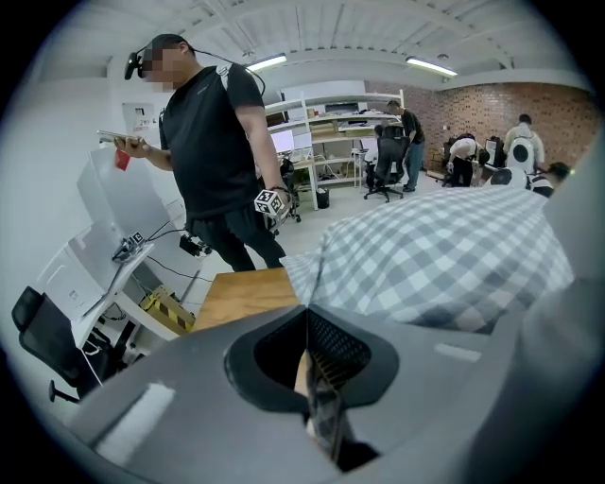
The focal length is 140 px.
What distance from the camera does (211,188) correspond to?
0.487 m

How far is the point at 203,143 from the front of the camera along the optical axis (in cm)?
39.7

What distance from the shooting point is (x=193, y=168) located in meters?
0.428

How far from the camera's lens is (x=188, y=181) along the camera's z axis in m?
0.454

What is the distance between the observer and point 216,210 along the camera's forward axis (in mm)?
530

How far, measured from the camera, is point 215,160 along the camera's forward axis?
0.441 metres

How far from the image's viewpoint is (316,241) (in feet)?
4.767
